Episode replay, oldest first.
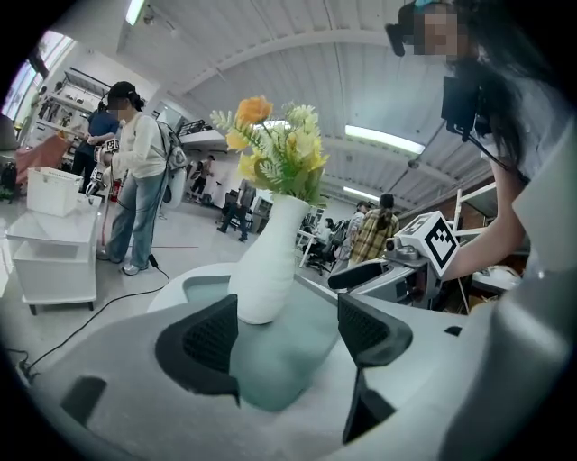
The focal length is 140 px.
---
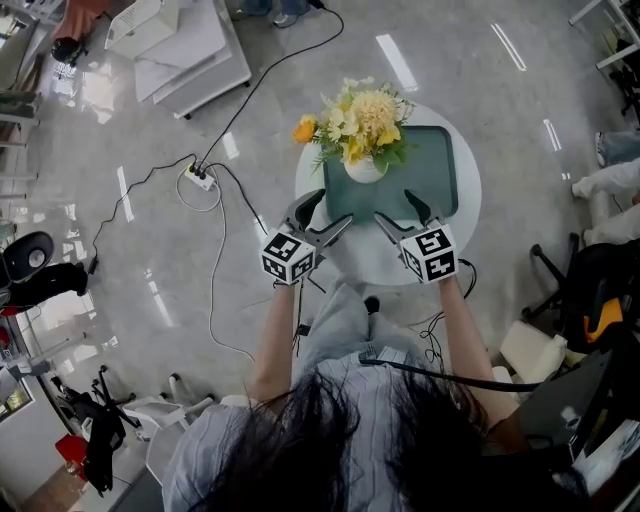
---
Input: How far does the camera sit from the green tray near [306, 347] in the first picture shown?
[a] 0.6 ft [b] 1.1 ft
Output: [a]
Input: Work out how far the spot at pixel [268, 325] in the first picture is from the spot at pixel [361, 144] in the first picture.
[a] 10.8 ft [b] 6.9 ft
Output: [a]
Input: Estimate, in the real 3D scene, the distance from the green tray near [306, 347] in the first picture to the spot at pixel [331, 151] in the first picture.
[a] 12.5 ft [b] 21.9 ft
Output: [a]
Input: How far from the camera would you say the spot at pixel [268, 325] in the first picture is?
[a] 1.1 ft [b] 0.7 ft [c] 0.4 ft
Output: [b]
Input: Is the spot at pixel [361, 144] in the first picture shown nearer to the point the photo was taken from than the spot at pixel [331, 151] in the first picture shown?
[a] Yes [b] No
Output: [a]
